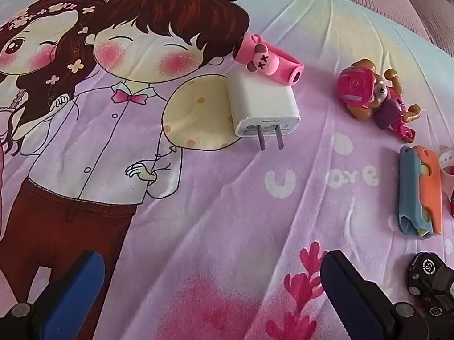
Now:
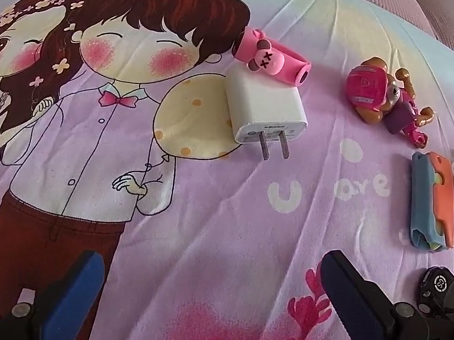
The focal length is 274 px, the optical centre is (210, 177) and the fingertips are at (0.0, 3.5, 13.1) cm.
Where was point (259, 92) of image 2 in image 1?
[257, 91]
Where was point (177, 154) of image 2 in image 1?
[183, 145]
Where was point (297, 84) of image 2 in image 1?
[291, 83]
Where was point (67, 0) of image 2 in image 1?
[79, 5]
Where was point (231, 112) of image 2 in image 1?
[231, 109]
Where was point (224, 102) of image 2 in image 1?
[226, 100]
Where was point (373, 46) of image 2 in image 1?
[365, 49]
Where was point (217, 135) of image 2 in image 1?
[219, 129]
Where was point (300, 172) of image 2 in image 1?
[294, 162]
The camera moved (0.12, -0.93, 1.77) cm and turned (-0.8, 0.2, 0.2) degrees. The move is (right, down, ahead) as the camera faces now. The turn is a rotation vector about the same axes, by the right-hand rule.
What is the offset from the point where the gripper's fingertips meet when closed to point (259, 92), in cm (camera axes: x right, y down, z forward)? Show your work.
Same point in image 1: (257, 91)
Lens distortion: small
With the camera's turn undone = (257, 91) rotated by (0.8, -0.2, -0.2) degrees = (256, 87)
Parallax in y = 87 - 92 = -5 px, too small to triangulate
Depth by eye ~ 14.5 cm
Right of the camera ~ 2.7 cm
Down from the camera ~ -4.7 cm
Offset = (right, down, depth) - fingertips = (2.7, -4.7, 14.5) - (0.0, 3.5, 13.1) = (2.7, -8.2, 1.4) cm
Would closing now pinch that exact spot? no
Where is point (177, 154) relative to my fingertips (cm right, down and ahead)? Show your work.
Same point in image 1: (183, 145)
Lens distortion: small
With the camera's turn undone = (183, 145) rotated by (0.8, -0.2, -0.2) degrees = (182, 141)
Parallax in y = 141 - 154 = -13 px
Pixels from centre = 141 - 177 = -36 px
Depth = (focal length * move down - pixels from centre * move ahead) / parallax = (274 * (-0.93) - (-36) * 1.77) / (-13) = (-254.82 - (-63.72)) / (-13) = -191.1 / (-13) = 14.7 cm
Right of the camera = (x - centre x) * depth / focal length = (177 - 210) * 14.7 / 274 = -1.8 cm
Down from the camera = (y - centre y) * depth / focal length = (154 - 177) * 14.7 / 274 = -1.2 cm
Offset = (right, down, depth) - fingertips = (-1.8, -1.2, 14.7) - (0.0, 3.5, 13.1) = (-1.8, -4.7, 1.6) cm
Would closing now pinch that exact spot? no
